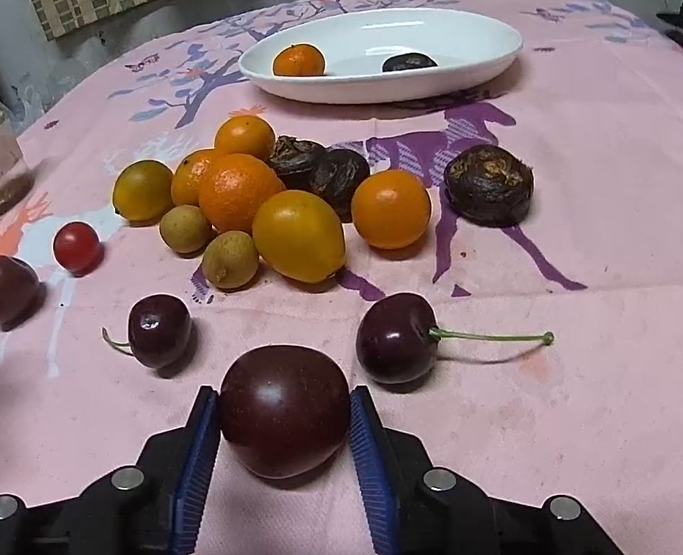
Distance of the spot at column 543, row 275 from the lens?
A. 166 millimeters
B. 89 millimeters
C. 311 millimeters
A. 166 millimeters

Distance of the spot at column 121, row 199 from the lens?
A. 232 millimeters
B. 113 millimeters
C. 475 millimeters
A. 232 millimeters

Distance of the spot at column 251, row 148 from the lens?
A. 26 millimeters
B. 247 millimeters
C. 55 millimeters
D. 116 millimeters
B. 247 millimeters

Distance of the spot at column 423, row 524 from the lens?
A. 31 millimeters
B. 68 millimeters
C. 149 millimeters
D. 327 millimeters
B. 68 millimeters

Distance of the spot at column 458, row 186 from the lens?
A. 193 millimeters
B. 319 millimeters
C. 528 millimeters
A. 193 millimeters

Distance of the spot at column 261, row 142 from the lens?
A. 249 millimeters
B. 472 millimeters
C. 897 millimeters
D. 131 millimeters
A. 249 millimeters

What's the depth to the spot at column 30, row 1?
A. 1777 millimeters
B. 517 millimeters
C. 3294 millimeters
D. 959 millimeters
D. 959 millimeters

